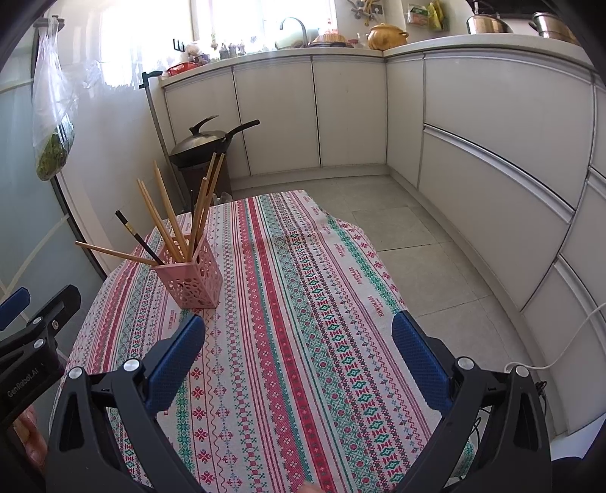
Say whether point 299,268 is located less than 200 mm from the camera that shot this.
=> no
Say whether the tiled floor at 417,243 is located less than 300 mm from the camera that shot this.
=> no
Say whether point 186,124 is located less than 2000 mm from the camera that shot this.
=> yes
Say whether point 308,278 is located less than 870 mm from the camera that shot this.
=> yes
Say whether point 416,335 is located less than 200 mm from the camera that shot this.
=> yes
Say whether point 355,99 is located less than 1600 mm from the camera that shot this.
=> yes
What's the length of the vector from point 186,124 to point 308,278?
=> roughly 1164 mm
